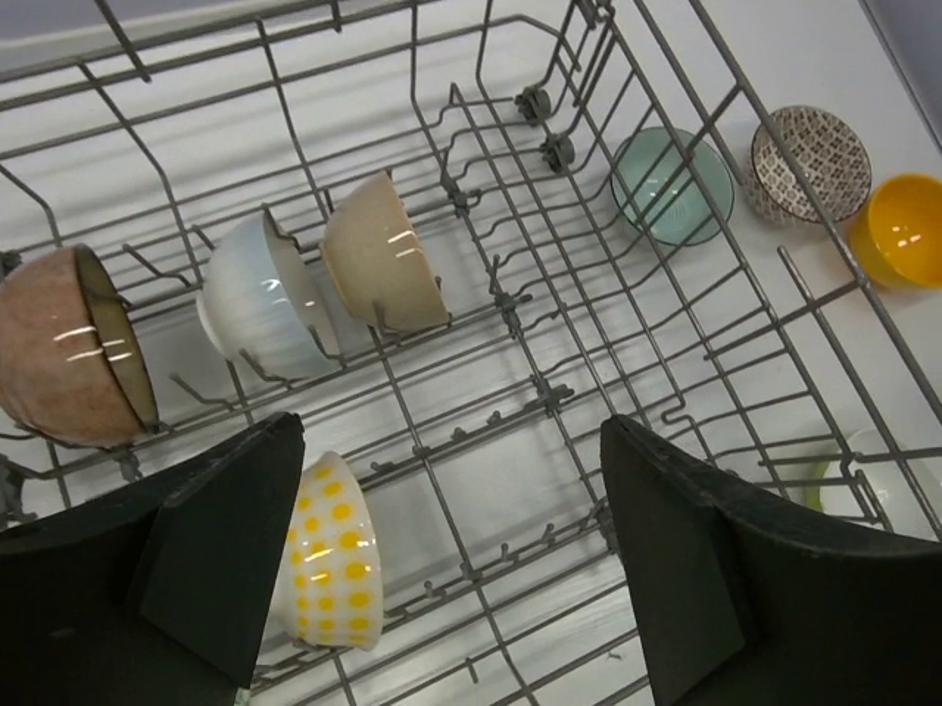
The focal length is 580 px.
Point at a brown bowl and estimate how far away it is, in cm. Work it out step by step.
Position in the image: (66, 368)
Endpoints: (31, 260), (93, 446)
Size in pixels = sqrt((93 - 31)^2 + (446 - 260)^2) = 196 px
Actual size: about 11.4 cm
Distance = focal length * actual size / size in pixels = 580 * 11.4 / 196 = 33.7 cm
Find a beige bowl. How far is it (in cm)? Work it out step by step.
Position in the image: (386, 250)
Endpoints: (346, 198), (409, 333)
Size in pixels = sqrt((409 - 346)^2 + (333 - 198)^2) = 149 px
Actual size: about 10.4 cm
Distance = focal length * actual size / size in pixels = 580 * 10.4 / 149 = 40.5 cm
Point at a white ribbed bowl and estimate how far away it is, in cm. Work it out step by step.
Position in the image: (265, 312)
Endpoints: (225, 237), (298, 379)
Size in pixels = sqrt((298 - 225)^2 + (379 - 237)^2) = 160 px
Actual size: about 10.7 cm
Distance = focal length * actual size / size in pixels = 580 * 10.7 / 160 = 38.8 cm
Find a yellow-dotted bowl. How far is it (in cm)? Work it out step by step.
Position in the image: (331, 552)
Endpoints: (330, 452), (330, 646)
Size in pixels = 646 - 452 = 194 px
Actual size: about 10.9 cm
Distance = focal length * actual size / size in pixels = 580 * 10.9 / 194 = 32.6 cm
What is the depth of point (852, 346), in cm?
54.4
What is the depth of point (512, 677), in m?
0.441
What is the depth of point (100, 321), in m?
0.396
